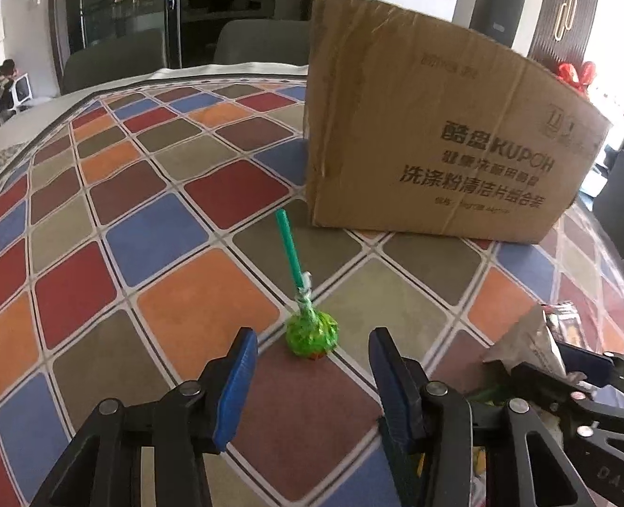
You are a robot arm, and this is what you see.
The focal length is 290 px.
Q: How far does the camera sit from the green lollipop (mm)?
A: Approximately 129 mm.
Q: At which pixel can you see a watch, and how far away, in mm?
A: This image doesn't seem to have a watch in it.
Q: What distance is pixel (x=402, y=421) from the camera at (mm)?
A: Approximately 70 mm.
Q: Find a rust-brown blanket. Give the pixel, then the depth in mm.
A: I can't spot any rust-brown blanket.
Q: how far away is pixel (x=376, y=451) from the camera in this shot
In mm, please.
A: Approximately 112 mm.
